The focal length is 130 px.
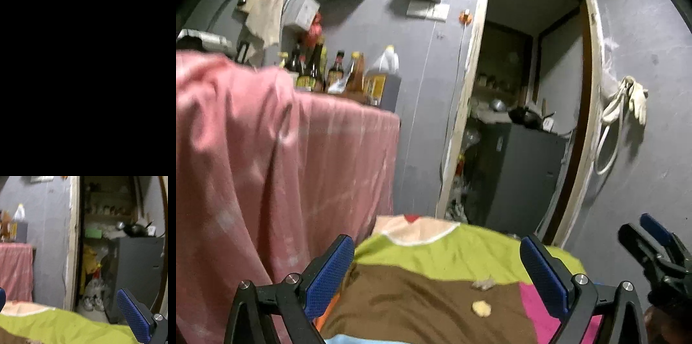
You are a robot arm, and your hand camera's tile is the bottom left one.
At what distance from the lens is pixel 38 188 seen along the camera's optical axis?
759 millimetres

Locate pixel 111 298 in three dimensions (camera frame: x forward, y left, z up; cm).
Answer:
(124.7, -27.3, -37.2)

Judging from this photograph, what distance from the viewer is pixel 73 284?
846 mm

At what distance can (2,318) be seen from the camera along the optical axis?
326 millimetres

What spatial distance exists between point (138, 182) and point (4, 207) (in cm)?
191.7

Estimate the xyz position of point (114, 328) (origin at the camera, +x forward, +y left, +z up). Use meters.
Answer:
(0.352, -0.097, -0.203)

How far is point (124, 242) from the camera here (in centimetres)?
110.2

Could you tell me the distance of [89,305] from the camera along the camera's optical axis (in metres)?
1.52

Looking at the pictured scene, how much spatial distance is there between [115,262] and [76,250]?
1.730 feet

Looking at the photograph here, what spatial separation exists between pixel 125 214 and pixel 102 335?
1.96m

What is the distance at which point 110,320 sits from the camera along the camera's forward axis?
1197mm

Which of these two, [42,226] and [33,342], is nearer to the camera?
[33,342]

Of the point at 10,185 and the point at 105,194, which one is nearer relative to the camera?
the point at 10,185

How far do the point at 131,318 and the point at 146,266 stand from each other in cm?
116.4

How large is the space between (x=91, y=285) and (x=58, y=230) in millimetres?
1064

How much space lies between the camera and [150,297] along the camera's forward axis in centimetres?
113.0

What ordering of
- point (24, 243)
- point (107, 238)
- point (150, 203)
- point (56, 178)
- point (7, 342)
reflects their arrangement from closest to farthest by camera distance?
1. point (7, 342)
2. point (24, 243)
3. point (56, 178)
4. point (150, 203)
5. point (107, 238)

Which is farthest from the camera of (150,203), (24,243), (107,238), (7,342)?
(107,238)

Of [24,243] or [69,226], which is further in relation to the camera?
[69,226]

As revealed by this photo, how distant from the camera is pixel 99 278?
171.3cm

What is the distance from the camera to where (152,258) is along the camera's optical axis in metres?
1.12

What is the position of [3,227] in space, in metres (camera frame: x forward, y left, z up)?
(0.645, 0.459, 0.187)

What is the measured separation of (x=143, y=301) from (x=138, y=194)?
1.55 metres
